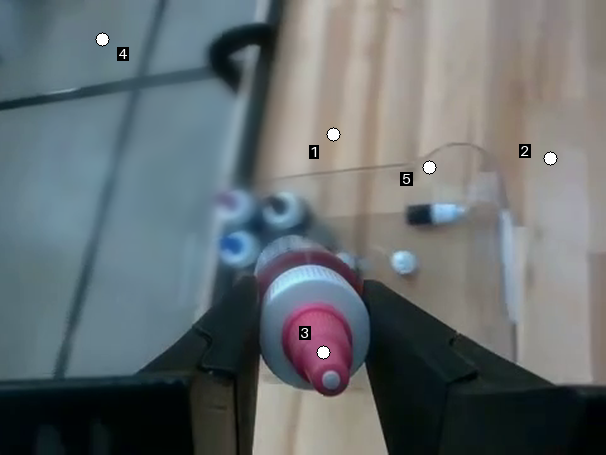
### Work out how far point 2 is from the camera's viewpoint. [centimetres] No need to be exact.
36 centimetres

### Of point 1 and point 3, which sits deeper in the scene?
Point 1

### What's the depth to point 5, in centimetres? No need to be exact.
40 centimetres

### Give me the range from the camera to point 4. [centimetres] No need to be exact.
222 centimetres

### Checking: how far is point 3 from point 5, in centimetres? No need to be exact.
36 centimetres

